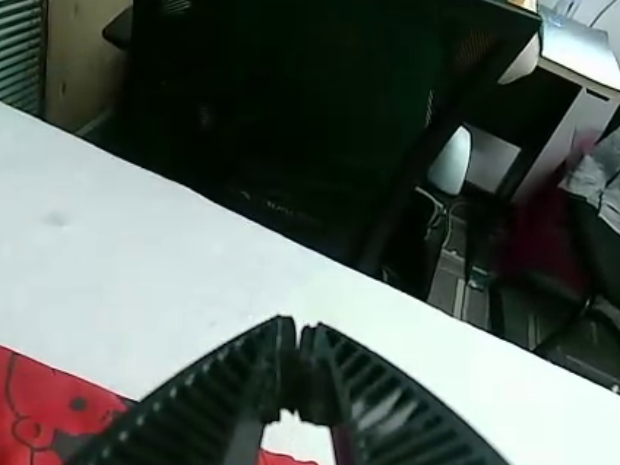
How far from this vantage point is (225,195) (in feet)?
3.302

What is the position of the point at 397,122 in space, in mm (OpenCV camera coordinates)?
(115, -147, 869)

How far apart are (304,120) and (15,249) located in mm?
499

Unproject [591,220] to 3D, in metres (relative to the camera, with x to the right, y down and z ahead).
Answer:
(0.701, -0.031, 1.612)

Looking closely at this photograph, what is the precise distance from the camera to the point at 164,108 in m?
1.005

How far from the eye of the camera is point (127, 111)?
1.046 meters

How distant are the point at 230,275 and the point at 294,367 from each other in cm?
45.0

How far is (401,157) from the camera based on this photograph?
0.901m

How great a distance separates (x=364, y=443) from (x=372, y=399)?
1.2 centimetres

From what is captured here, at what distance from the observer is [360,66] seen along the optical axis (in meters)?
0.833

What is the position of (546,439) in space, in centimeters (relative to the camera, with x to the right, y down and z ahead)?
(19.9, 17.5, 54.7)

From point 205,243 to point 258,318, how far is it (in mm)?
95

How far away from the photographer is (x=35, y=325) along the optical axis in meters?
0.464

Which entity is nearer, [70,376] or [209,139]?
[70,376]

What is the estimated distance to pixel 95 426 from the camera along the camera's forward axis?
0.402 metres

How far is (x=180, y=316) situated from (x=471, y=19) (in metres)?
0.458

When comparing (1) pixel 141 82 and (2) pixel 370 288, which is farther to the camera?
(1) pixel 141 82

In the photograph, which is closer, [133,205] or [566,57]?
[133,205]

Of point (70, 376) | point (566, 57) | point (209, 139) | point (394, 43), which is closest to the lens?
point (70, 376)

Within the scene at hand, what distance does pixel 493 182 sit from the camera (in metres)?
2.186

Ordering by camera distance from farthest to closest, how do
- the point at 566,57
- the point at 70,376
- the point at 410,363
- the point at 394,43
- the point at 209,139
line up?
the point at 566,57, the point at 209,139, the point at 394,43, the point at 410,363, the point at 70,376

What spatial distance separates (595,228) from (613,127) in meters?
0.262

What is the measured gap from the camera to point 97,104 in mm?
1427
